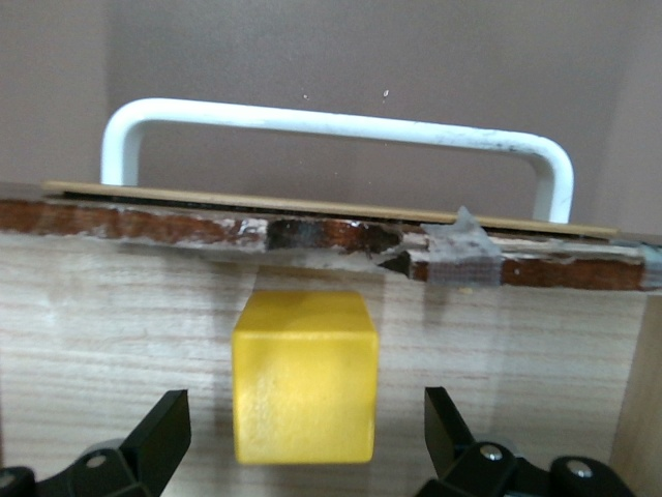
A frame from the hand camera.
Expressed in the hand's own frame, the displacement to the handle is 6 centimetres left, 10 centimetres up and 2 centimetres back.
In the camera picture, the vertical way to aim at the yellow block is up.
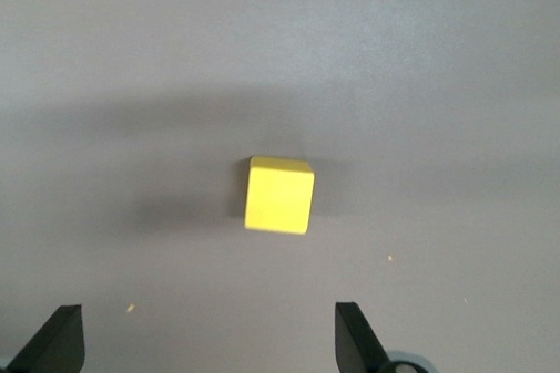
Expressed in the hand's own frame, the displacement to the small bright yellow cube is 5 centimetres right, 2 centimetres up and 17 centimetres forward.
